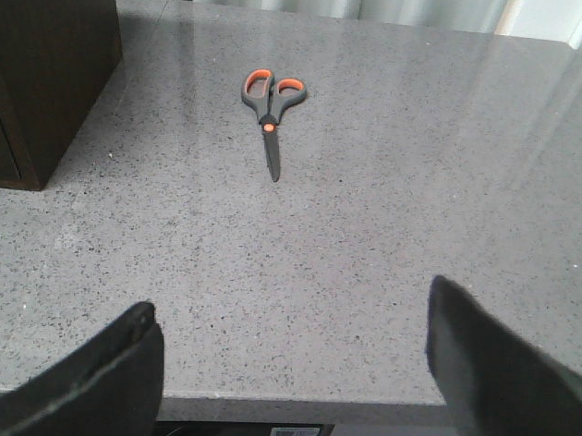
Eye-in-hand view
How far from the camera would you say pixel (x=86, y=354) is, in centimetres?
About 8.7 centimeters.
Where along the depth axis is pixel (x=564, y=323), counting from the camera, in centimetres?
About 35.8 centimeters.
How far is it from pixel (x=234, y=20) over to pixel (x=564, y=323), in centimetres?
About 58.0 centimeters.
